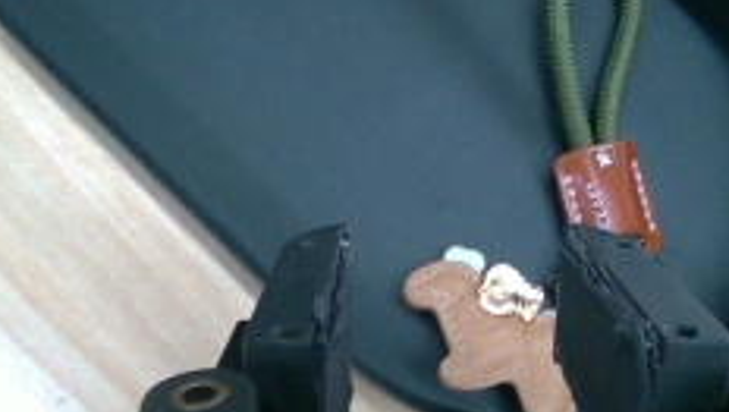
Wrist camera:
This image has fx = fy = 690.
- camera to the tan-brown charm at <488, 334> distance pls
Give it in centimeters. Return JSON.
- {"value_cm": 18.7}
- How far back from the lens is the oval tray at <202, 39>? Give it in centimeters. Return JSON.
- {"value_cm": 21.5}
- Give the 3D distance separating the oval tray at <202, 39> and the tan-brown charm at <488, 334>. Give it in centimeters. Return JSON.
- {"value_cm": 12.4}
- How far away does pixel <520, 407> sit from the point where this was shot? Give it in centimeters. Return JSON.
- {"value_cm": 18.5}
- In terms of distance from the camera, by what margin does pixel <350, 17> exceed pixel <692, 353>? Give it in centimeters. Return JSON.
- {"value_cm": 14.4}
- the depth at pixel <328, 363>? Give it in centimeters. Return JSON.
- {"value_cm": 7.6}
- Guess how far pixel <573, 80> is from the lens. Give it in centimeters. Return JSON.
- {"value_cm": 20.1}
